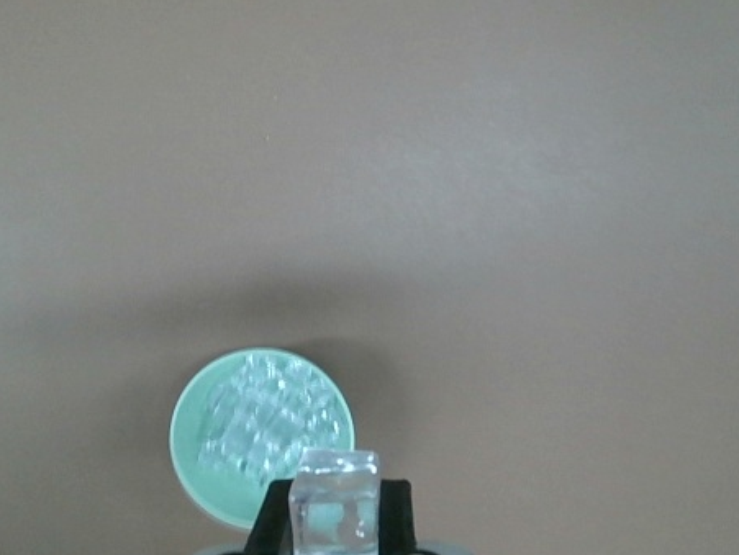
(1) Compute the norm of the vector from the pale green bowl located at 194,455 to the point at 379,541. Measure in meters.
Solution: About 0.387 meters apart.
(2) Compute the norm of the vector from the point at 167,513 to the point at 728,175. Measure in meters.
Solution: About 0.526 meters apart.
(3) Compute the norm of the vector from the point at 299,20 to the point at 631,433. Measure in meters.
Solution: About 0.421 meters apart.
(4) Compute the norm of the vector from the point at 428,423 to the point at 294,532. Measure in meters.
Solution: About 0.378 meters apart.
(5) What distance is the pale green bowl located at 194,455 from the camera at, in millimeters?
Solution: About 481 millimeters from the camera.
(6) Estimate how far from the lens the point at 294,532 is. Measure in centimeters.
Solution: 14.2 centimeters, roughly.
